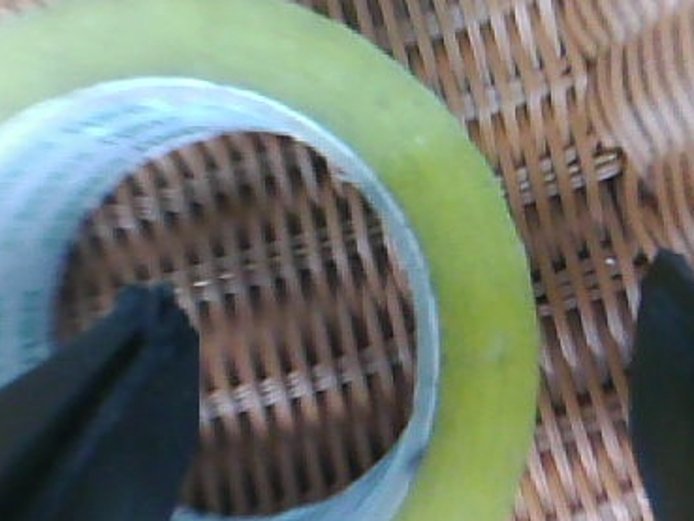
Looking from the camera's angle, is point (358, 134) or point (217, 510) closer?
point (358, 134)

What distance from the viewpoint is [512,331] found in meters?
0.136

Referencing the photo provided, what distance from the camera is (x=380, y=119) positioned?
136 mm

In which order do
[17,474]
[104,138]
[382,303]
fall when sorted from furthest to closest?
[382,303] → [104,138] → [17,474]

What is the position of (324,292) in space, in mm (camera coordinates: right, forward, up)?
(-5, 192, -6)

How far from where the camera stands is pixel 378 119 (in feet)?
0.445

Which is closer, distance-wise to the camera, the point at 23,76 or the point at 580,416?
the point at 23,76

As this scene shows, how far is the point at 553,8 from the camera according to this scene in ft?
0.594

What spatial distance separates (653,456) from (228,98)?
0.080 m

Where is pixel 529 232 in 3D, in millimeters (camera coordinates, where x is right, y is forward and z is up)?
(37, 185, 6)

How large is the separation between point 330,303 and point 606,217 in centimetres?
5.9

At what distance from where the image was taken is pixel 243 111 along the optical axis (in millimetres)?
148

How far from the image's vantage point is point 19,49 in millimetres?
144

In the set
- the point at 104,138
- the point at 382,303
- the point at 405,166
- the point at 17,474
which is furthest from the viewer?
the point at 382,303

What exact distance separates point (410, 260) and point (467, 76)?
0.062m

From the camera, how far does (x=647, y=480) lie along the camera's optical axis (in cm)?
11.4

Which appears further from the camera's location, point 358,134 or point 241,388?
point 241,388

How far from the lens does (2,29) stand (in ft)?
0.476

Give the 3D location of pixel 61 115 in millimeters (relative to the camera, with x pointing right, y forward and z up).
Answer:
(-44, 148, 23)

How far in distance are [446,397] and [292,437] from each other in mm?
65

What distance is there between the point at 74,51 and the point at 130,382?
6.6cm

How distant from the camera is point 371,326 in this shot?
19.1 cm

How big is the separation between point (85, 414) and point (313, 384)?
10.7 centimetres
